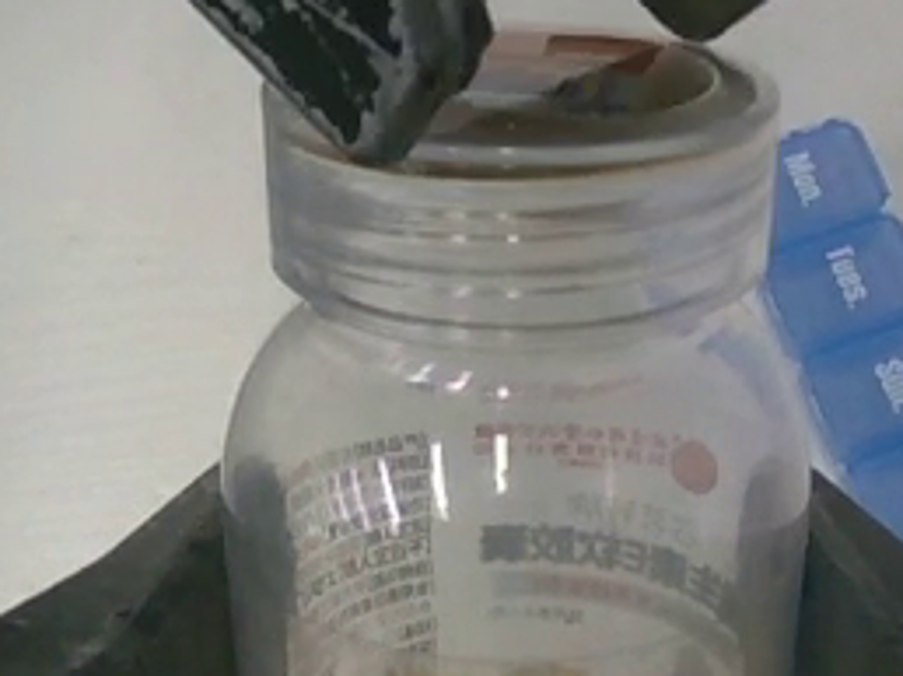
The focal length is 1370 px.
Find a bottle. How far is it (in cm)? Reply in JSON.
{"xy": [516, 453], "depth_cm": 9.8}
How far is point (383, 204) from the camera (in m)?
0.091
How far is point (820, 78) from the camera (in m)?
0.388
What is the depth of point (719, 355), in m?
0.102
